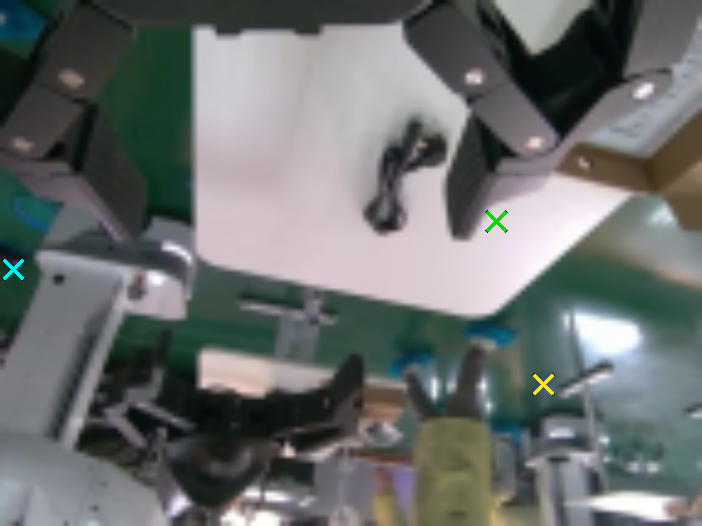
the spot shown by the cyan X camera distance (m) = 2.31
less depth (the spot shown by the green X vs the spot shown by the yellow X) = spot shown by the green X
